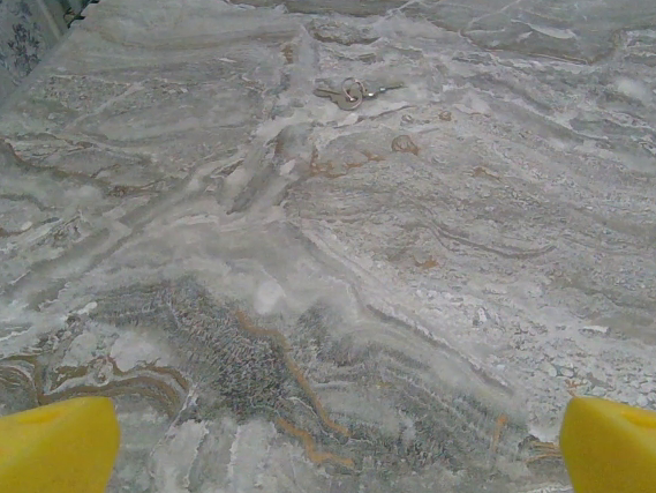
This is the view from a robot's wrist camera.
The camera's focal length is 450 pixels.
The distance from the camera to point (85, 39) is 32 centimeters.
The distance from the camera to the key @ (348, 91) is 27 centimeters.
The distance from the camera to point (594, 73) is 27 centimeters.
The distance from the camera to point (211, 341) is 17 centimeters.
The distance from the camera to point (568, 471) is 9 centimeters.
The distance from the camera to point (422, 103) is 26 centimeters.
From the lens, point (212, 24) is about 33 centimeters away.
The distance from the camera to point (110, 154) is 24 centimeters.
